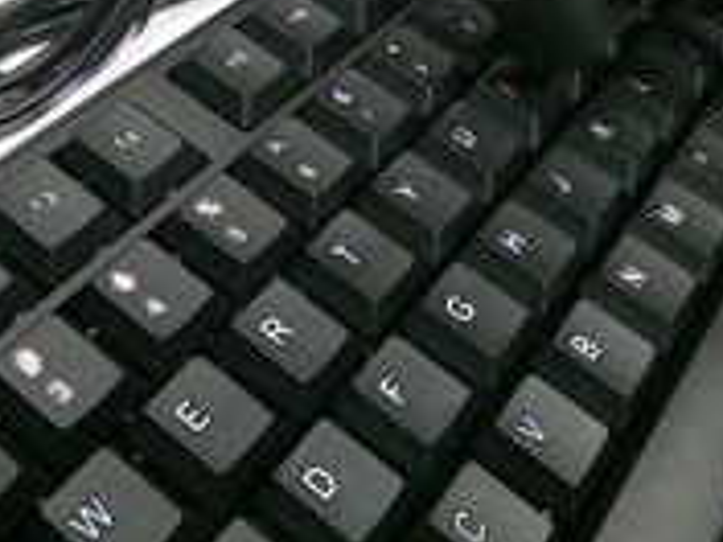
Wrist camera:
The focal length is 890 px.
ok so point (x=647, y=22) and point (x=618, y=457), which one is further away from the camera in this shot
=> Point (x=647, y=22).
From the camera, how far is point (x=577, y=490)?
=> 13.3 cm.
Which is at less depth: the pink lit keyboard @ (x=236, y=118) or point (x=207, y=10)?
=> No pink lit keyboard in view.
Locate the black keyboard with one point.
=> (x=326, y=367)
